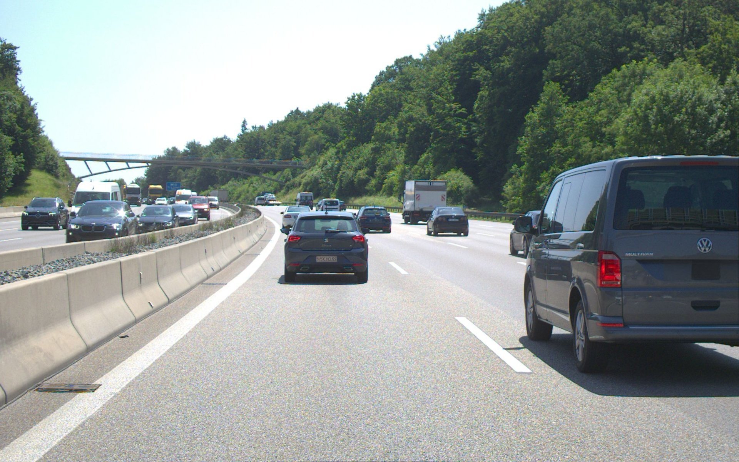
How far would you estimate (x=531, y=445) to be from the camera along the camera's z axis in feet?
28.3

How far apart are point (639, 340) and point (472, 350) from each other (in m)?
4.27

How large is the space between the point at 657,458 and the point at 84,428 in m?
3.87

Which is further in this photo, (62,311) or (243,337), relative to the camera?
(243,337)

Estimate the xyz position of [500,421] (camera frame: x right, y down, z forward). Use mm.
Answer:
(960, 1391, 9482)

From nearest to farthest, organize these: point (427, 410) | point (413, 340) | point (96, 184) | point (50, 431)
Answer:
point (50, 431) < point (427, 410) < point (413, 340) < point (96, 184)

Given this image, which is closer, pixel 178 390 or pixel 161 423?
pixel 161 423

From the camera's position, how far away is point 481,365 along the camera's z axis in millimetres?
12952

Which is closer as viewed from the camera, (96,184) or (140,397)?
(140,397)

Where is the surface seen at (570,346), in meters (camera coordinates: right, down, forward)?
(2.10, 1.24, 13.64)

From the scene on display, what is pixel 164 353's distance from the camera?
13.7 meters

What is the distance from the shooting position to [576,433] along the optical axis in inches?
354

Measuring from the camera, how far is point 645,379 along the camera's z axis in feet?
34.8

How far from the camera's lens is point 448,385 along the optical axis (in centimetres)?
1153

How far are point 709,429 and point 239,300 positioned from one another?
13.3 metres

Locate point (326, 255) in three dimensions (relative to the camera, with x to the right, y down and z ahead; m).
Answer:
(-0.77, 0.55, 24.74)

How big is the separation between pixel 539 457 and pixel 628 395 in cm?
280

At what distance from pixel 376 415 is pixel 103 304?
572 centimetres

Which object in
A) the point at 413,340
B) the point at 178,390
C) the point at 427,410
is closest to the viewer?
the point at 427,410

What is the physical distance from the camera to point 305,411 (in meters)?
9.94

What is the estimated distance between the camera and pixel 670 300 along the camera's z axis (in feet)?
33.0

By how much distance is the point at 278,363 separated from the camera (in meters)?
13.0

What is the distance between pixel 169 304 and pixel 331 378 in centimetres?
772
